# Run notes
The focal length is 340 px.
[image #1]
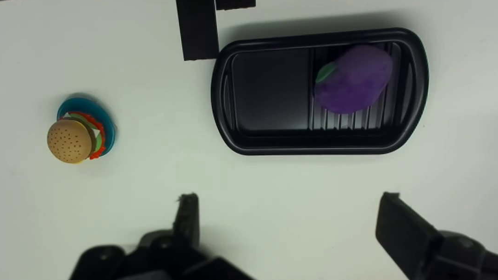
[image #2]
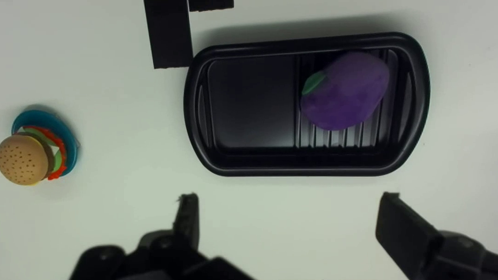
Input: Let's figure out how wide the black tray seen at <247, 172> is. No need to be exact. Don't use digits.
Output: sixteen centimetres
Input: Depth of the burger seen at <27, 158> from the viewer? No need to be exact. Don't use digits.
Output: forty-three centimetres
